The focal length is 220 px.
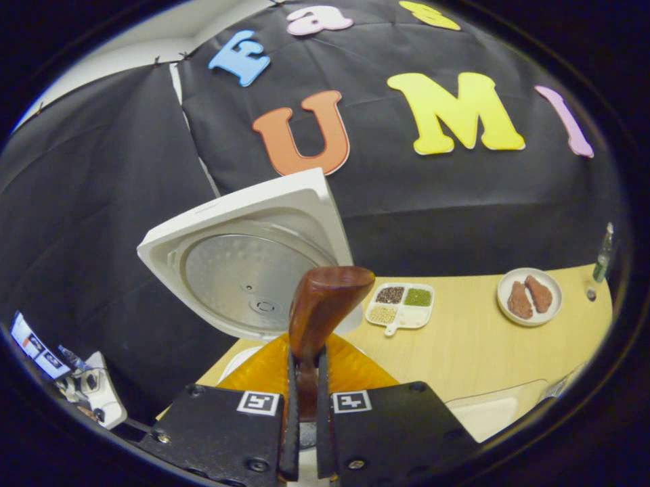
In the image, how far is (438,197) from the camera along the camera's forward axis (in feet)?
1.76

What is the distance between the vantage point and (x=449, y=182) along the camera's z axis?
50.7 cm

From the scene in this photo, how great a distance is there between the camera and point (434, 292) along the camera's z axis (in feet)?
1.62

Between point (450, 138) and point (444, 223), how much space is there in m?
0.28

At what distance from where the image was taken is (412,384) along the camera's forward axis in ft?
0.22

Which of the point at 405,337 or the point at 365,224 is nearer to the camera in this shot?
the point at 405,337

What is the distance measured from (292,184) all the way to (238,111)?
68.4cm

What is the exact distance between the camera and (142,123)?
50.6 centimetres

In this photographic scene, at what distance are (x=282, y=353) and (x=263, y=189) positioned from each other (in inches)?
4.90

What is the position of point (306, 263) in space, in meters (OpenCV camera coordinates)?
(-0.015, 0.018, 0.174)

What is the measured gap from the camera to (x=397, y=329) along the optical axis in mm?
434

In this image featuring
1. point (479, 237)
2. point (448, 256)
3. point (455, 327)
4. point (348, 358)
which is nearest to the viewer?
point (348, 358)

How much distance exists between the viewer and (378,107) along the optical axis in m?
0.48

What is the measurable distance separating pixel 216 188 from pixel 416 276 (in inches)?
30.20

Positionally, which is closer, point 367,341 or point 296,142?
point 367,341

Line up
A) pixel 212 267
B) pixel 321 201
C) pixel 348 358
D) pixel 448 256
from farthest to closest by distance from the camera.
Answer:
pixel 448 256 → pixel 212 267 → pixel 321 201 → pixel 348 358

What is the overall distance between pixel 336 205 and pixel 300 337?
0.59 meters

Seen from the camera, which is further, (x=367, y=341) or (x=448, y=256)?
(x=448, y=256)

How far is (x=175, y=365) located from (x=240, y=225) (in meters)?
1.29

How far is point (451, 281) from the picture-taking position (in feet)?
1.71

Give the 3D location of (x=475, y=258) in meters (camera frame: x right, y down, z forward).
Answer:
(0.467, 0.049, 0.550)

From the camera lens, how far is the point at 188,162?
61.0cm

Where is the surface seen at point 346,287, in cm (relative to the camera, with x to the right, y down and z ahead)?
(0.8, 1.9, 8.0)
